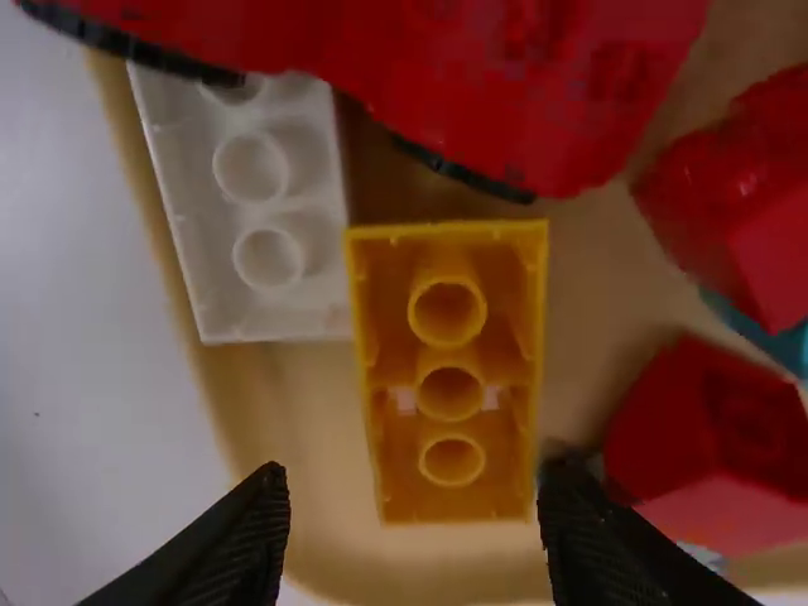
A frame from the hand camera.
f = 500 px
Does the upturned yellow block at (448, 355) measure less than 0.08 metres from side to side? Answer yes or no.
Yes
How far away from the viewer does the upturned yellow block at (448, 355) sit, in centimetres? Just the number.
8.9
